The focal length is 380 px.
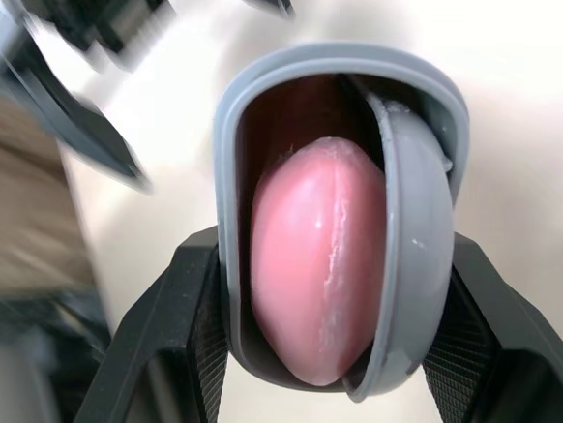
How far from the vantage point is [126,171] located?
14.8 cm

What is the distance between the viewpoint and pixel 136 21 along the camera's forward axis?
0.160 m

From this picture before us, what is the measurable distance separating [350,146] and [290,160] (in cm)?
1.0

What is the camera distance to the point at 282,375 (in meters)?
0.073

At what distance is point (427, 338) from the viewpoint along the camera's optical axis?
0.061 metres

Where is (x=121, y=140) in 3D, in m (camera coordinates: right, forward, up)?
(-0.065, 0.153, 0.029)

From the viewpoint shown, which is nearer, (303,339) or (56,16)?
(303,339)

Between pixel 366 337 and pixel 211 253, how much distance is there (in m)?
0.031

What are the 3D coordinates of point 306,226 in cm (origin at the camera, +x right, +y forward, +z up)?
(0.4, 5.7, -0.2)

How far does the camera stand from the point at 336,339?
0.198 feet

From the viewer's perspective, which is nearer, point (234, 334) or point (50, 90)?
point (234, 334)

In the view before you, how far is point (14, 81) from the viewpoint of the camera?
0.456 ft

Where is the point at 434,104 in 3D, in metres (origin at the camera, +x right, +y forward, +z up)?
(0.026, 0.063, 0.018)

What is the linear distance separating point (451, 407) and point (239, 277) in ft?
0.145

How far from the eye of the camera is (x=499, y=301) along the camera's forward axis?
6.0 cm

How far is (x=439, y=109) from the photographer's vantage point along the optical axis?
63 millimetres

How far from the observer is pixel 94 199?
0.893 feet

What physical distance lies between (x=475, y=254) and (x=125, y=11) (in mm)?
161

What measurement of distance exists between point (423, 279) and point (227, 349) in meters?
0.040

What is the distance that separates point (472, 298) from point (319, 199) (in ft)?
0.098
